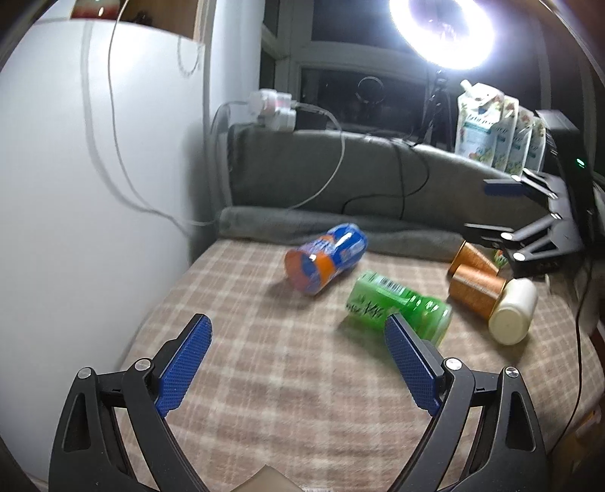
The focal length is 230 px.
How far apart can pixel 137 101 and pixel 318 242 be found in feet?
1.050

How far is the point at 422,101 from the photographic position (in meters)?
0.855

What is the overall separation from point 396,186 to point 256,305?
30.9 centimetres

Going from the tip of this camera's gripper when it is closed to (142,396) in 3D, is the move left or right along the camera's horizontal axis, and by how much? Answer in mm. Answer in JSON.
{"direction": "left", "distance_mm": 49}

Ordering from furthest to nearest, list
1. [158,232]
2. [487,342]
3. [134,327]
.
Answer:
[158,232] → [134,327] → [487,342]

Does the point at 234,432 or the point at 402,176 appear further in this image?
the point at 402,176

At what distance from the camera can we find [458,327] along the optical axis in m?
0.256

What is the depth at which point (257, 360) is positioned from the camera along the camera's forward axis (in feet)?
0.715

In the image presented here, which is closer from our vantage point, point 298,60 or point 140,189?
point 140,189

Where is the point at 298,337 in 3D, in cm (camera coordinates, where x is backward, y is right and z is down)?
(-24.8, 0.0, 9.5)

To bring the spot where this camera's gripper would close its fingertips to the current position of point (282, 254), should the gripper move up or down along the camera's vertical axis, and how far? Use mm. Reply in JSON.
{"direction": "up", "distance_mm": 30}

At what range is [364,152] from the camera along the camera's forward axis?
364mm

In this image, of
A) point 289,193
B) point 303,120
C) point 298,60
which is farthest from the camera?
point 298,60

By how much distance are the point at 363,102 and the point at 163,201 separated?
3.407ft

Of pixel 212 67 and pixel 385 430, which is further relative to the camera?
pixel 212 67

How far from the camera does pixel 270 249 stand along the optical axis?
1.301 feet

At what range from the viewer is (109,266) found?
0.731ft

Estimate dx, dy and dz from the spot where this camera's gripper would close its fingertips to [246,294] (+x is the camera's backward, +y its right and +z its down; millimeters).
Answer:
(-172, -69, 22)

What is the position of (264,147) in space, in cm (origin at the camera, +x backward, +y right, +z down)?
(-38.9, -6.0, -18.8)

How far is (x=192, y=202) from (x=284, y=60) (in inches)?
35.34

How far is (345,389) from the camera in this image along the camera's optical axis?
0.193 meters

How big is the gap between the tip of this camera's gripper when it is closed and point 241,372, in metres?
0.125

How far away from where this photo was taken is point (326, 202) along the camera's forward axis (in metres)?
0.424

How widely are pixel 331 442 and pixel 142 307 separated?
31.1 centimetres

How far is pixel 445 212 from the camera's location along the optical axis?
1.265 feet

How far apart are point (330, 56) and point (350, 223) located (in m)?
0.945

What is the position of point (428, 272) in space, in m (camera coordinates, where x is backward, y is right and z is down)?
(-0.363, 0.229, 0.037)
